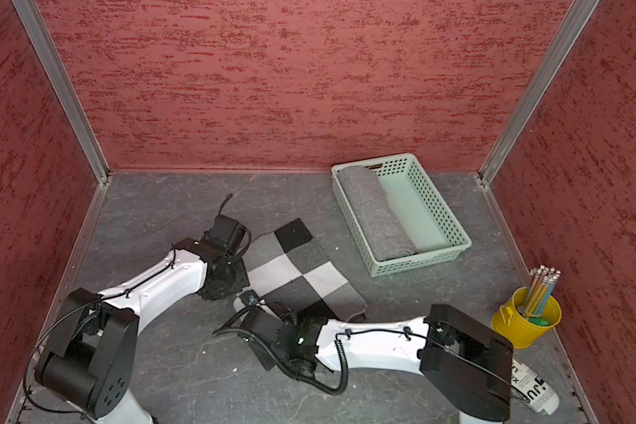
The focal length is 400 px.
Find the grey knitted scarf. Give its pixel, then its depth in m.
(364, 187), 1.088 m
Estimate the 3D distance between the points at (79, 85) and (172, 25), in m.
0.322
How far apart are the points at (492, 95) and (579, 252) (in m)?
0.443
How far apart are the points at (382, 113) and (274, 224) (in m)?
0.422
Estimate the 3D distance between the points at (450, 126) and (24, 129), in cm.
107.7
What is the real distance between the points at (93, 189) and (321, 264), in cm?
74.1
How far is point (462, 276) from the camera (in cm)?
101.4
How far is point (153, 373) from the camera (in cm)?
86.0
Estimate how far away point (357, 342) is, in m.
0.566
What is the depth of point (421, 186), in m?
1.140
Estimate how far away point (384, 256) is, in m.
0.953
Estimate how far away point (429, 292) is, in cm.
99.0
